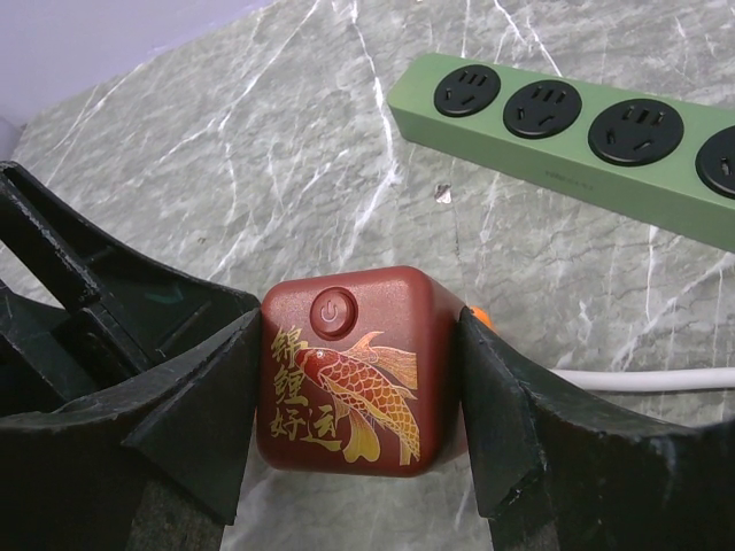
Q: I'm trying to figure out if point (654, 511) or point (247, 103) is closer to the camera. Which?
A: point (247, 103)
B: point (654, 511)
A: B
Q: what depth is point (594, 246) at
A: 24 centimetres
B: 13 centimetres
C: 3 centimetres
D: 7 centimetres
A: A
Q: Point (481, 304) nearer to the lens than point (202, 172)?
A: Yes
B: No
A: A
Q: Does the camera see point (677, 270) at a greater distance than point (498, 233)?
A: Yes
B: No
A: B
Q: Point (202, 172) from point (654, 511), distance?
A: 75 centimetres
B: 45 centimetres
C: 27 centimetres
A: B
